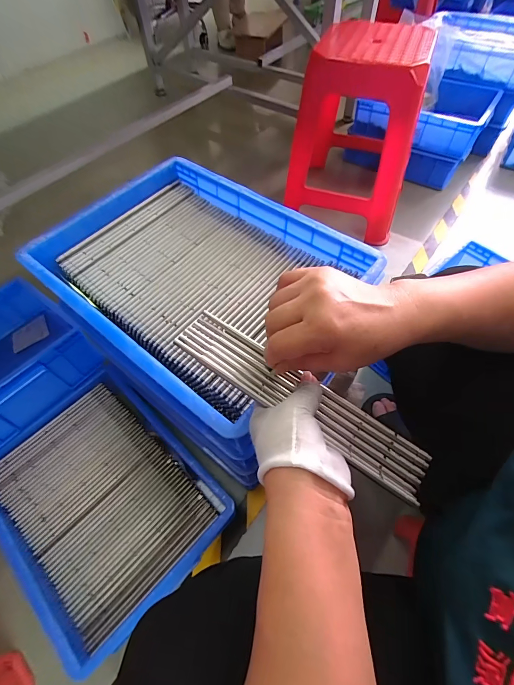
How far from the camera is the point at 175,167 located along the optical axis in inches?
21.61

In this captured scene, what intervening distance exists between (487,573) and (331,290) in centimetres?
20.0

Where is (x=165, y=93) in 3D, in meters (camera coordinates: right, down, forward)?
(-0.438, -1.191, 1.547)

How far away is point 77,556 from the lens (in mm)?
544

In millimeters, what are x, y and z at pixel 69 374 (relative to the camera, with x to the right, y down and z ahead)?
(-373, 64, 646)

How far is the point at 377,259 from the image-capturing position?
0.416 meters

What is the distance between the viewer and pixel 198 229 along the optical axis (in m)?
0.514

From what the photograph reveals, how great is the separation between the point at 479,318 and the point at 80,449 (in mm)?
669

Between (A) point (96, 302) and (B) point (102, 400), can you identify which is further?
(B) point (102, 400)

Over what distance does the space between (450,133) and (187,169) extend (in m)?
0.924

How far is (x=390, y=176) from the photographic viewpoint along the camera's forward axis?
2.936ft

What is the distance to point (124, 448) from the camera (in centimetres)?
62.7

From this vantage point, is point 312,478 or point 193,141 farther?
point 193,141

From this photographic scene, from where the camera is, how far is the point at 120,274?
475mm

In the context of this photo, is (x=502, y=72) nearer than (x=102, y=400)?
No

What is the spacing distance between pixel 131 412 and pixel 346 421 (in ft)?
1.647

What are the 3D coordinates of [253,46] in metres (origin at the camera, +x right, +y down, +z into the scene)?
(-0.020, -1.493, 1.631)

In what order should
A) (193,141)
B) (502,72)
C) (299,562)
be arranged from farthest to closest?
1. (193,141)
2. (502,72)
3. (299,562)

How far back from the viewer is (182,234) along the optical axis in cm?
51.1

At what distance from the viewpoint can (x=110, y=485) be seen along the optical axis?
23.49 inches

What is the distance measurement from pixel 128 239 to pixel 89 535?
1.659 ft

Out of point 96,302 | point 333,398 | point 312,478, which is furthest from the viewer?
point 96,302

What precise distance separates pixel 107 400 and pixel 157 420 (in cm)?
12.6
